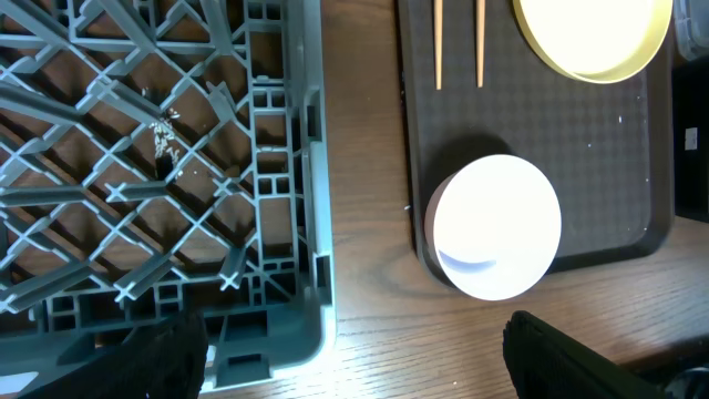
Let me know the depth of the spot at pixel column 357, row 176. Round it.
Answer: 12 inches
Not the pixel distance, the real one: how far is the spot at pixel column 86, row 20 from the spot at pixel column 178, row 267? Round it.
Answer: 7 inches
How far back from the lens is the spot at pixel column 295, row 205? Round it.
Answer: 11 inches
